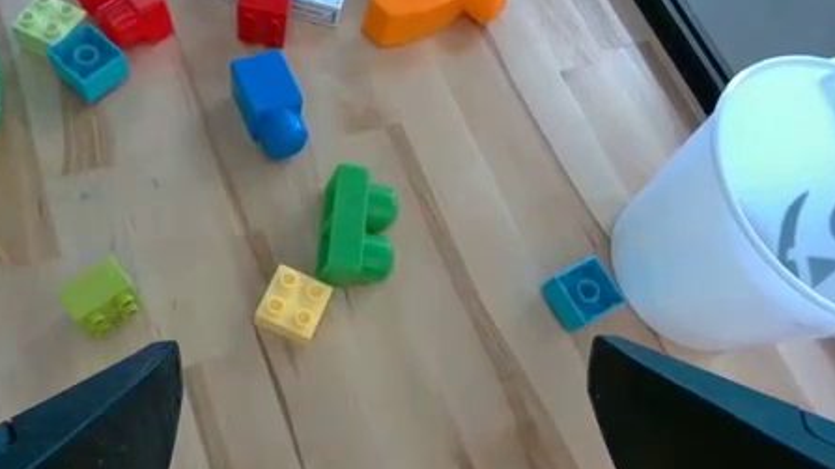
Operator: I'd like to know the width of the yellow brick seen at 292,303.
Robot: I'd say 3.2 centimeters.
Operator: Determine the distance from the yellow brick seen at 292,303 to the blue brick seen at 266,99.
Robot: Estimated: 12.1 centimeters.
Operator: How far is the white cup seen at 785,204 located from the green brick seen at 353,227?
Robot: Roughly 27.5 centimeters in a straight line.
